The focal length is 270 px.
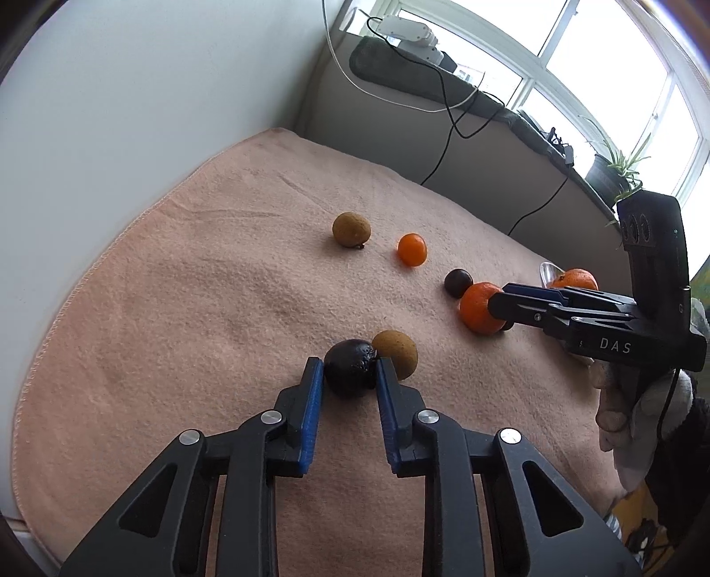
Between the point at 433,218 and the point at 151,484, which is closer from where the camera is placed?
the point at 151,484

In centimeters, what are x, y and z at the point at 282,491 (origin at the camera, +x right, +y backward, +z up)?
(-2.7, -8.6, -7.8)

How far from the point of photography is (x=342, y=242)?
7.90 inches

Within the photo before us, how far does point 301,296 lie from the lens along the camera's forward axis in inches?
6.12

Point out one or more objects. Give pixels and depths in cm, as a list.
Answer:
- dark fruit (349, 371): 11.6 cm

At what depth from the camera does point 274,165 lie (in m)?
0.25

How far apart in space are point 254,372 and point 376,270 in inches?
4.56

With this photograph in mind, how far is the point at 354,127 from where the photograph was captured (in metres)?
0.43

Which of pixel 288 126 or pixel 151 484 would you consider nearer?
pixel 151 484

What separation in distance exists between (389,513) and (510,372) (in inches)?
5.62

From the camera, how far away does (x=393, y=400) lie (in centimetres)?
8.9

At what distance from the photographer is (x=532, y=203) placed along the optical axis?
0.47m

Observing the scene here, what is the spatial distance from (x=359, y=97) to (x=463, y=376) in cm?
46.7

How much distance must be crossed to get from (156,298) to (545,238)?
0.71 m

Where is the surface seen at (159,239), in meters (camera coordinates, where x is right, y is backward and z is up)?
(-0.119, -0.138, 0.034)

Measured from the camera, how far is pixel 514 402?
162 mm

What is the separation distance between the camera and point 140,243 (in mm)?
128

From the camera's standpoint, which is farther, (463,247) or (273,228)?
(463,247)
